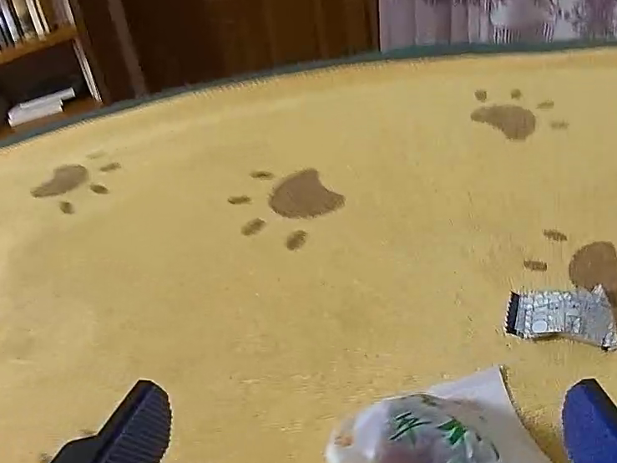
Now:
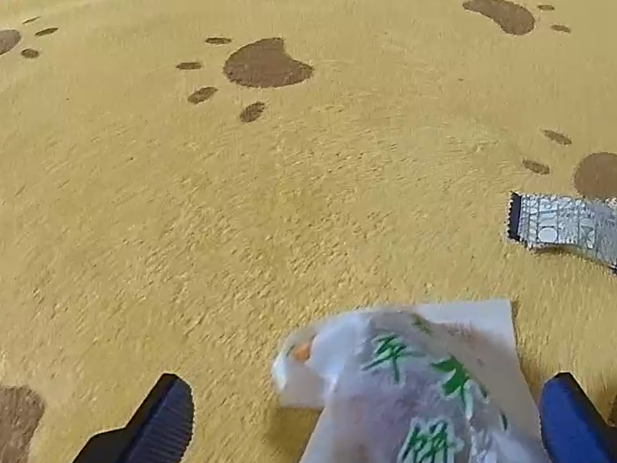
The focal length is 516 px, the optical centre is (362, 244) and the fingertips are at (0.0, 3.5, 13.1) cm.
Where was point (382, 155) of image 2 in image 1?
[406, 271]
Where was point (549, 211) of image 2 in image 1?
[542, 306]
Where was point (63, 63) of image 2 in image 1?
[130, 199]
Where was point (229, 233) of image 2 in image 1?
[285, 345]
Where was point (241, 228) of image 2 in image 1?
[294, 340]
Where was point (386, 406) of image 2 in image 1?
[410, 460]
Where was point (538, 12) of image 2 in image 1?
[538, 112]
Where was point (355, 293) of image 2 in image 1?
[386, 387]
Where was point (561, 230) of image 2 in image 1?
[550, 321]
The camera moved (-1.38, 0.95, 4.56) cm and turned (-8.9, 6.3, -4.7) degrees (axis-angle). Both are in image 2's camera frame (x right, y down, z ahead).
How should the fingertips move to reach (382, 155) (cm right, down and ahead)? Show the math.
Match in image 1: (406, 271)
Lens distortion: small
Corrected for the turn = (406, 271) rotated by (8.9, -6.3, 4.7) degrees = (350, 192)
Parallax in y = 192 - 155 = 37 px
Pixels from centre = 192 - 244 = -52 px
Depth = (focal length * move down - pixels from centre * move ahead) / parallax = (516 * 0.95 - (-52) * 4.56) / 37 = (490.2 - (-237.12)) / 37 = 727.32 / 37 = 19.7 cm
Right of the camera = (x - centre x) * depth / focal length = (382 - 362) * 19.7 / 516 = 0.8 cm
Down from the camera = (y - centre y) * depth / focal length = (155 - 244) * 19.7 / 516 = -3.4 cm
Offset = (right, down, depth) - fingertips = (0.8, -3.4, 19.7) - (0.0, 3.5, 13.1) = (0.8, -6.9, 6.6) cm
Between the fingers? no
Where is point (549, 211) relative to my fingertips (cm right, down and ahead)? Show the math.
Match in image 1: (542, 306)
Lens distortion: small
Corrected for the turn = (542, 306) rotated by (8.9, -6.3, 4.7) degrees = (477, 237)
Parallax in x = 477 - 549 = -72 px
Pixels from centre = 477 - 362 = 115 px
Depth = (focal length * move right - pixels from centre * move ahead) / parallax = (516 * (-1.38) - 115 * 4.56) / (-72) = (-712.08 - 524.4) / (-72) = -1236.48 / (-72) = 17.2 cm
Right of the camera ~ 6.6 cm
Down from the camera ~ -1.1 cm
Offset = (right, down, depth) - fingertips = (6.6, -1.1, 17.2) - (0.0, 3.5, 13.1) = (6.6, -4.6, 4.1) cm
Between the fingers? no
